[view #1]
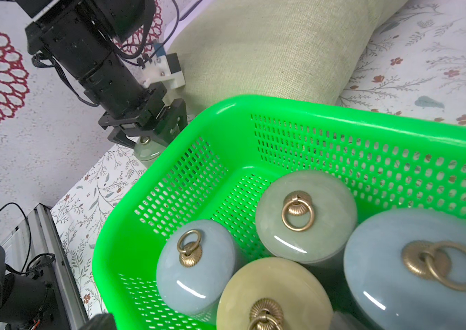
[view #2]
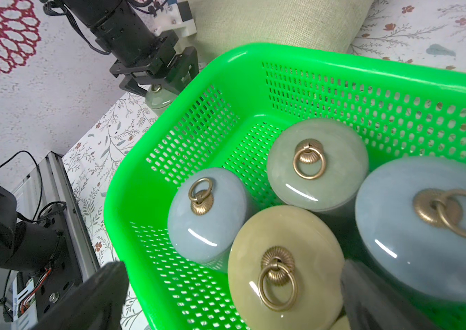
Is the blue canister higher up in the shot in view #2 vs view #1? yes
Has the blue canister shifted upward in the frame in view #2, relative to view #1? yes
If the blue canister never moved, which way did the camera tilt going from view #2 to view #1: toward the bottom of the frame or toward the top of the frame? toward the top of the frame
